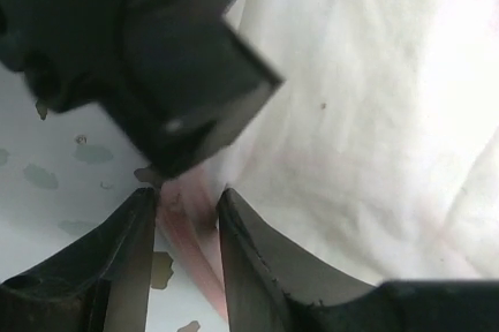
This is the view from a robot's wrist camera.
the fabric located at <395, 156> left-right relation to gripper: right
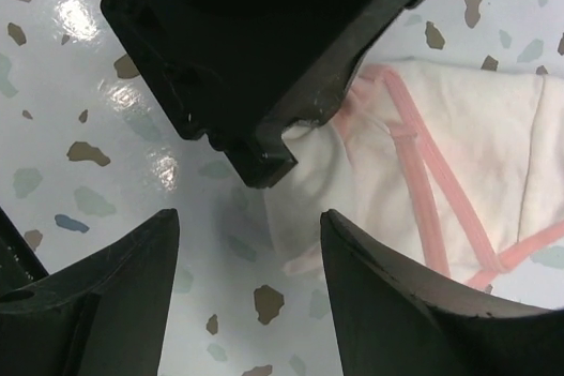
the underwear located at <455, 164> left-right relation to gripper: right
